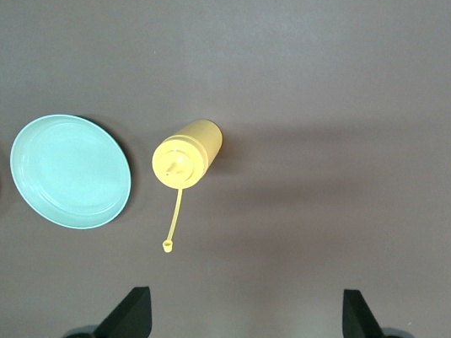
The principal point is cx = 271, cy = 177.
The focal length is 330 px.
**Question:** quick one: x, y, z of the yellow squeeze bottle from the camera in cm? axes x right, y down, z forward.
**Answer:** [-10.1, -2.4, 37.7]

